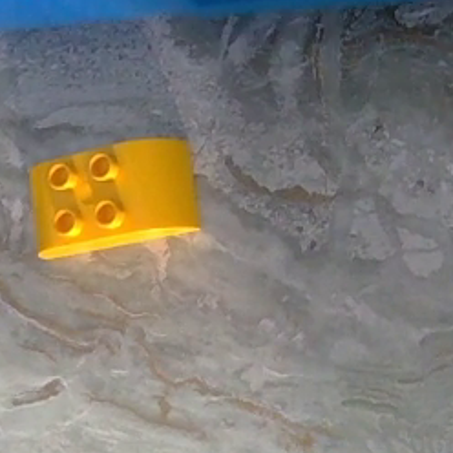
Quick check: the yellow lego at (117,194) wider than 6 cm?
no
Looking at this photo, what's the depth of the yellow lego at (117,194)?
The camera is 240 mm from the yellow lego at (117,194).
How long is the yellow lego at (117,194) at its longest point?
I'd put the yellow lego at (117,194) at 57 mm.
